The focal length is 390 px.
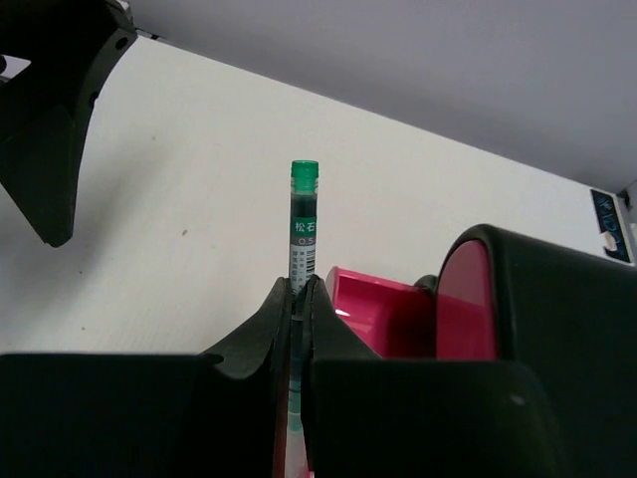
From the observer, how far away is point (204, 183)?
15.24 inches

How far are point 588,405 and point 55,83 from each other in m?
0.269

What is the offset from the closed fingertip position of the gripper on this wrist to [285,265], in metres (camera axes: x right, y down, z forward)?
(-0.025, 0.002, 0.209)

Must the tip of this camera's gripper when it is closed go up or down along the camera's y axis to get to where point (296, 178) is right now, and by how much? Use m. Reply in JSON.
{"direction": "up", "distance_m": 0.039}

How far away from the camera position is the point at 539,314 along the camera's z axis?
0.159 meters

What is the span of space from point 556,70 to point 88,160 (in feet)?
1.741

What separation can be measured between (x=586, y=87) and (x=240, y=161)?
42.6cm

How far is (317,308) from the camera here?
0.364 ft

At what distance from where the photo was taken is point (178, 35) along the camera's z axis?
0.534m

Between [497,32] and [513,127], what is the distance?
137 millimetres

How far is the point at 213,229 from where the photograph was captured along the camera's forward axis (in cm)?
36.2

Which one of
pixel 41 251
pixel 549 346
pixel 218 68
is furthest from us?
pixel 218 68

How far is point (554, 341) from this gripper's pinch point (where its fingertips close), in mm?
103

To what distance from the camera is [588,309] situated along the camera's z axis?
0.167 meters

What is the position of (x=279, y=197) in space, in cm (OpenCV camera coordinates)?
(-4.0, -4.8, 39.7)

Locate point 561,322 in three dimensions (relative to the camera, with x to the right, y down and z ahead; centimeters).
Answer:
(10.0, 3.2, 15.9)

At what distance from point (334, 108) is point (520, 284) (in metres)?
0.383

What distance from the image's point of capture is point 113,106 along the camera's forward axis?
41.5 centimetres

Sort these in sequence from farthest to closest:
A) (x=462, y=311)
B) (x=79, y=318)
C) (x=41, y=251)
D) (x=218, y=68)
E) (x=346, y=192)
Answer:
(x=218, y=68) > (x=346, y=192) > (x=41, y=251) > (x=79, y=318) > (x=462, y=311)

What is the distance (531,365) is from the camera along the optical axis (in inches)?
5.70

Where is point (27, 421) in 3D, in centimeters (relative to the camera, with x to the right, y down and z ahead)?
(-2.3, 1.4, 3.0)

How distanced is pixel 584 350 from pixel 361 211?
27.5 cm

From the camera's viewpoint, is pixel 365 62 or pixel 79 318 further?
pixel 365 62

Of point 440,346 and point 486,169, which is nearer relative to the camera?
point 440,346

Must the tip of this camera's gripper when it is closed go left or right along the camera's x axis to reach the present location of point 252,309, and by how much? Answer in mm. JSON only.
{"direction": "left", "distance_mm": 50}

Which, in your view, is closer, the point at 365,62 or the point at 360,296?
the point at 360,296

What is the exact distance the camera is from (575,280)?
0.174 m
